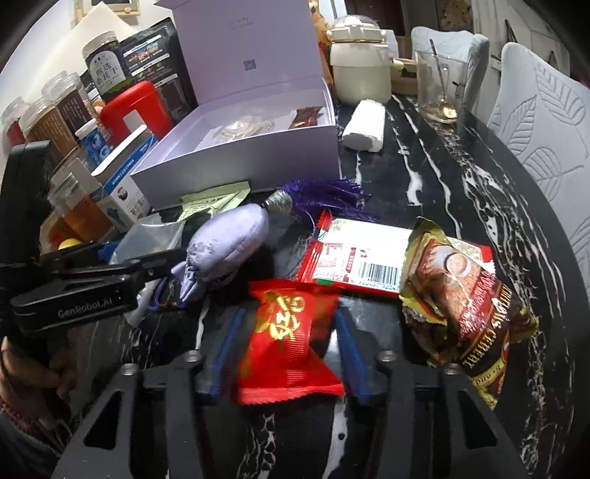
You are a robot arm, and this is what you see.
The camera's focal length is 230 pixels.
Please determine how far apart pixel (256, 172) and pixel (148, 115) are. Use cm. 21.8cm
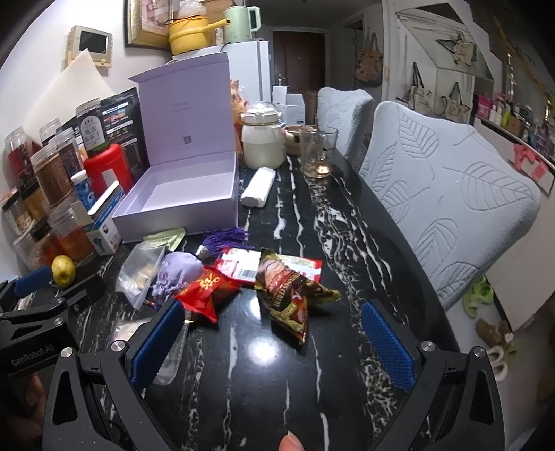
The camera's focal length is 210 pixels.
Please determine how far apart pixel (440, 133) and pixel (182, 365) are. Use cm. 57.4cm
